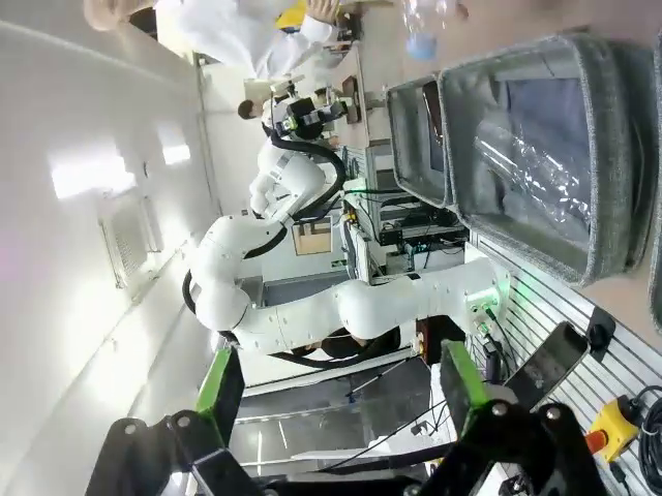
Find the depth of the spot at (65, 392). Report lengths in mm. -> 1551 mm.
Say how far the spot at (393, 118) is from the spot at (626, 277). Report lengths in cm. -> Around 60.3 cm, point to point.
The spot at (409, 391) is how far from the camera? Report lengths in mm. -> The spot at (409, 391) sits about 3532 mm away.
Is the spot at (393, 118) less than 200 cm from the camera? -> Yes.
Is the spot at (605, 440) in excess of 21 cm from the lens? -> Yes.
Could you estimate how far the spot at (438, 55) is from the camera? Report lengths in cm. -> The depth is 64.6 cm.
